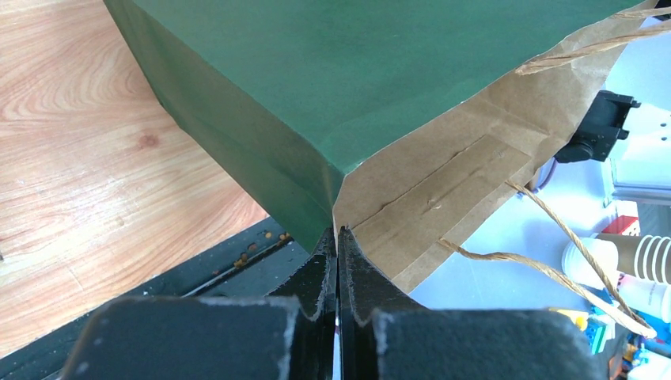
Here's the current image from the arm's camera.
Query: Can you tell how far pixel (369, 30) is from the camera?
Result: 142 mm
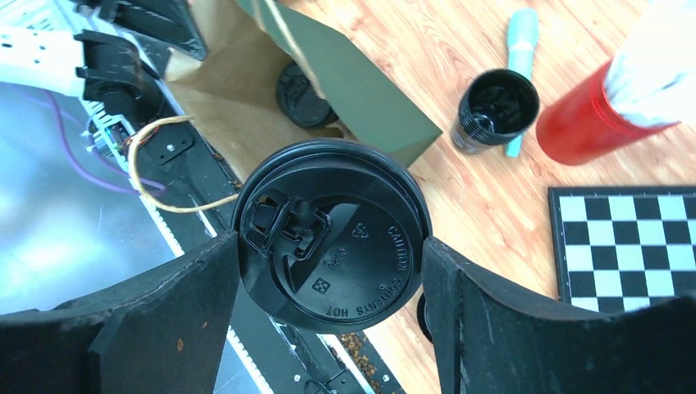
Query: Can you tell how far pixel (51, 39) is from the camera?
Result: 406 mm
